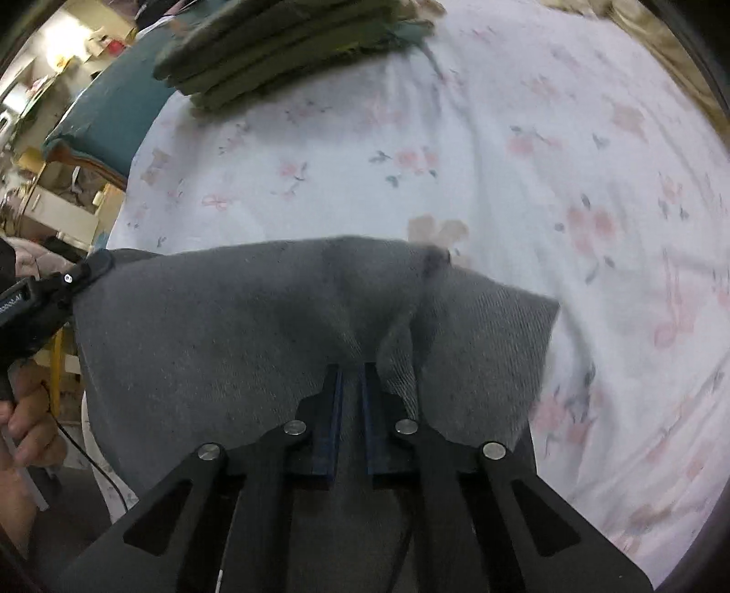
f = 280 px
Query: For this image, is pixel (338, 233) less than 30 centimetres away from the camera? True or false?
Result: True.
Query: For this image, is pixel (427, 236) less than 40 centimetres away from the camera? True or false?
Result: True.
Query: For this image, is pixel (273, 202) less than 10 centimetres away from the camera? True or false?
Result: False.
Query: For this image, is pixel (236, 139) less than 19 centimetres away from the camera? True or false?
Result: False.
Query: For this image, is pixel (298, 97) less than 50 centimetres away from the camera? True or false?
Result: True.
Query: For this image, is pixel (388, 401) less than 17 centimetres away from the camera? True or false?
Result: True.
